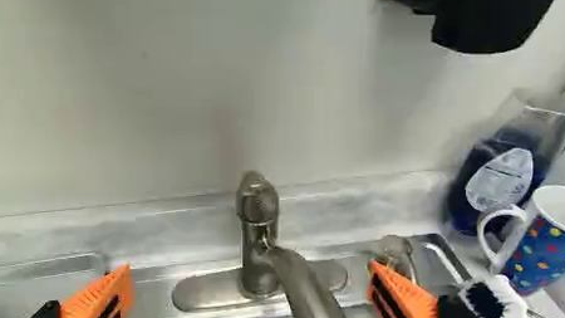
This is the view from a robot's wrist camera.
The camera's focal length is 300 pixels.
Prompt: How long is the bottle, as best you can tell? Round it.
Response: Maybe 21 cm.

Prompt: Say the depth of the white-handled brush. Round it.
Response: 37 cm from the camera.

